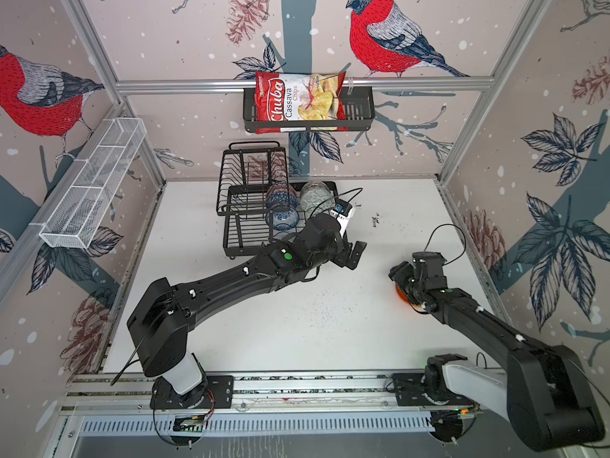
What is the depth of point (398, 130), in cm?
114.0
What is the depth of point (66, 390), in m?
0.748
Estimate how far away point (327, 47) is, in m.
0.918
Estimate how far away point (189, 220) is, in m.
1.108
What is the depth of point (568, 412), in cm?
40.7
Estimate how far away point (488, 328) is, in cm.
51.7
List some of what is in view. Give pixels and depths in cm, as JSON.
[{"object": "white wire mesh shelf", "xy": [78, 213], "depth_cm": 73.0}, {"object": "red cassava chips bag", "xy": [280, 96], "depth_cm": 90.8}]
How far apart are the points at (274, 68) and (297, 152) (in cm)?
34.5
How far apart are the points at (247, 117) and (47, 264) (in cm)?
66.0
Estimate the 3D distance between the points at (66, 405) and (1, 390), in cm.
20.4
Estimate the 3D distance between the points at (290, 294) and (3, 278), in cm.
66.5
